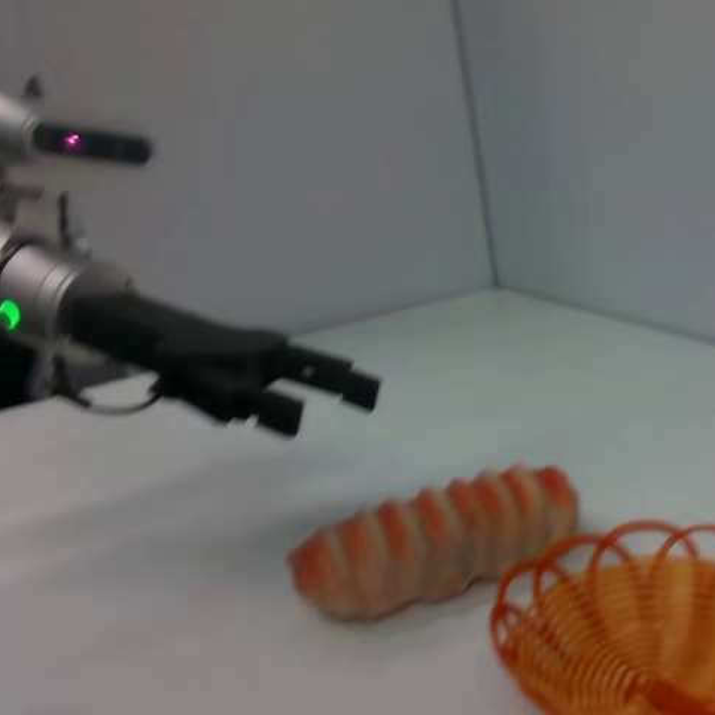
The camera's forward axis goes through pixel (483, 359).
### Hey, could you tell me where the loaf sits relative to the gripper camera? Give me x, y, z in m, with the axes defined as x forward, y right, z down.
(0.411, -0.038, 0.089)

